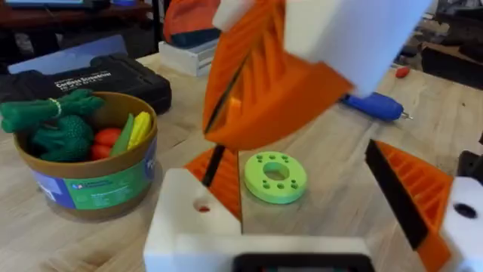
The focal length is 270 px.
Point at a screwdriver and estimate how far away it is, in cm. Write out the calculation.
Position in the image: (378, 105)
Edge pixels: (374, 116), (382, 94)
Apparent size = √((382 - 374)² + (116 - 94)²) = 23 px
Real size ≈ 4.6 cm
Distance from the camera = focal length · real size / apparent size = 270 · 4.6 / 23 = 54.0 cm
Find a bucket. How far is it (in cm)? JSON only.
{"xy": [96, 189], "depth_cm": 27.6}
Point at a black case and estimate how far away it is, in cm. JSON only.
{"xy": [115, 74], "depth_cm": 47.4}
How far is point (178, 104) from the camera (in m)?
0.534
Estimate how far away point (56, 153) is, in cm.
29.6
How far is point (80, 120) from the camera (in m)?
0.311
